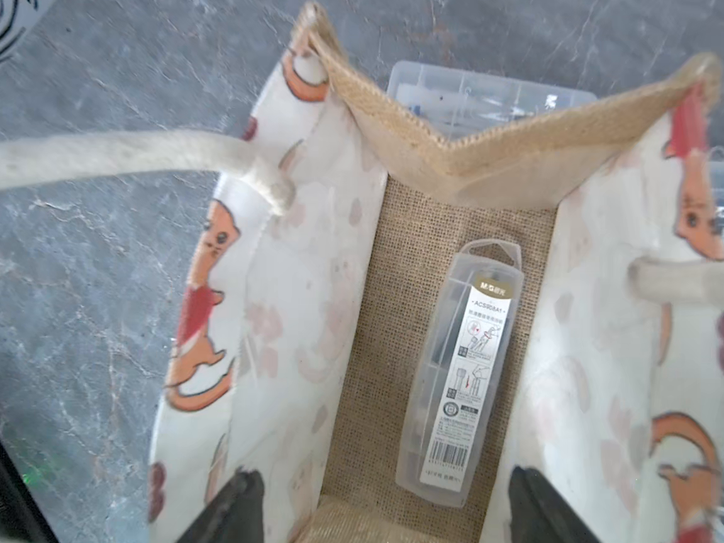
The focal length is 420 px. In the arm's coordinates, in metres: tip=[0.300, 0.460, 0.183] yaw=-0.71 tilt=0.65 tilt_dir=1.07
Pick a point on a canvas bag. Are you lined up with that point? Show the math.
Canvas bag: at (448, 155)
Where the gripper would land if lowered straight down: (429, 397)
Gap right in the image ≈ 0.013 m
Gap up in the image ≈ 0.083 m
Image right, in the arm's axes = (cos(yaw), sin(yaw)) = (cos(-0.71), sin(-0.71)) = (0.758, -0.652)
Image up, in the arm's axes = (-sin(yaw), cos(yaw)) = (0.652, 0.758)
Move = gap right × image right + gap up × image up = 0.013 × (0.758, -0.652) + 0.083 × (0.652, 0.758) = (0.064, 0.054) m
New position = tip + move = (0.300, 0.460) + (0.064, 0.054) = (0.364, 0.514) m
Distance to move = √(0.064² + 0.054²) = 0.084 m
Lined up (within 0.02 m)? 0.084 ≥ 0.02, so no
